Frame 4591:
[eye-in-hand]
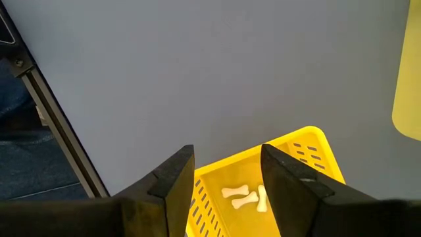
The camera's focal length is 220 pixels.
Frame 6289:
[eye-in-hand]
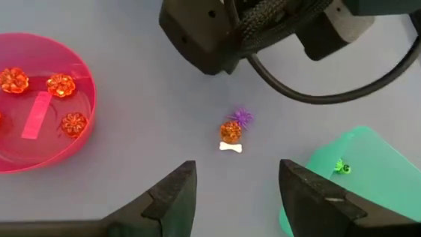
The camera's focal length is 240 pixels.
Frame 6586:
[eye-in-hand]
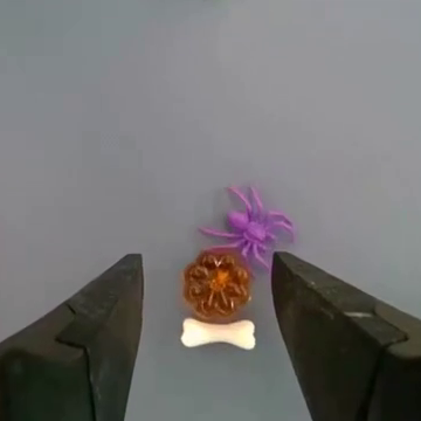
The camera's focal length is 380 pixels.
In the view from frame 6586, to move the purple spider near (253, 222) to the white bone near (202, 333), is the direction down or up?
Down.

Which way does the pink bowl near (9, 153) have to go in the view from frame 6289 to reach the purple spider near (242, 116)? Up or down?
Up.

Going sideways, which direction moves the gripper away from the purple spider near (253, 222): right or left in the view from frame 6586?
Left.

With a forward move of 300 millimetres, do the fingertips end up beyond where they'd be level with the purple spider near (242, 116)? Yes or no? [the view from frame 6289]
Yes.

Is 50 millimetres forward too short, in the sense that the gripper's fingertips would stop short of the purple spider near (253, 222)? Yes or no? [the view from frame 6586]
No.

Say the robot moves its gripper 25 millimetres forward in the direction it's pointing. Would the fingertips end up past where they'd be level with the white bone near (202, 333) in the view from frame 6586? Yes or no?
Yes.

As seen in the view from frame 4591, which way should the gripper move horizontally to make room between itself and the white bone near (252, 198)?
Left.

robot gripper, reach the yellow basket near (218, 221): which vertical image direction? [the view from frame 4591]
Down.

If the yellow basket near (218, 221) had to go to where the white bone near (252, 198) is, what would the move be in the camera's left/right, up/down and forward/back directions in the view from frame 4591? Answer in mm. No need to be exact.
Right: 31 millimetres / up: 23 millimetres / back: 4 millimetres.

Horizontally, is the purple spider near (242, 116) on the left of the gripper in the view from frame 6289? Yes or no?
No.

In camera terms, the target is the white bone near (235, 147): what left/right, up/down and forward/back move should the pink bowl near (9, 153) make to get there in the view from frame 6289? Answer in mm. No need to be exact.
Right: 208 millimetres / up: 3 millimetres / forward: 51 millimetres.

